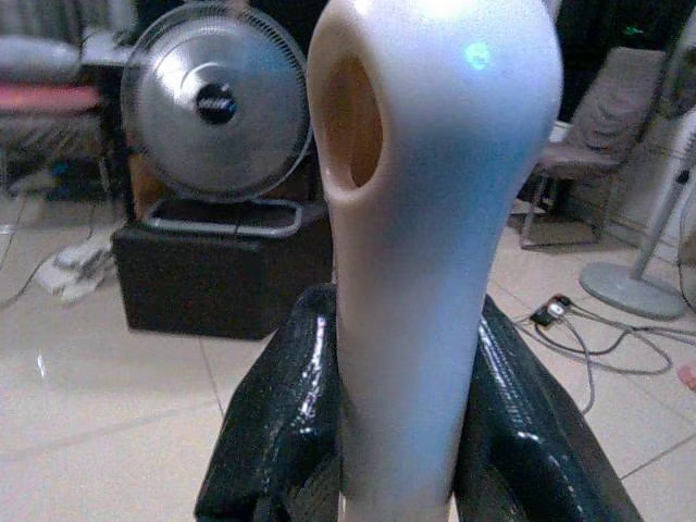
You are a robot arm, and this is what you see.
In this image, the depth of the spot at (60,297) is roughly 1209 mm.
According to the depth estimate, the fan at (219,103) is 931 mm from the camera.
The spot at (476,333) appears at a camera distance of 62 mm.
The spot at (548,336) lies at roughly 1272 mm from the camera.
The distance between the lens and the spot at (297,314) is 74 mm.
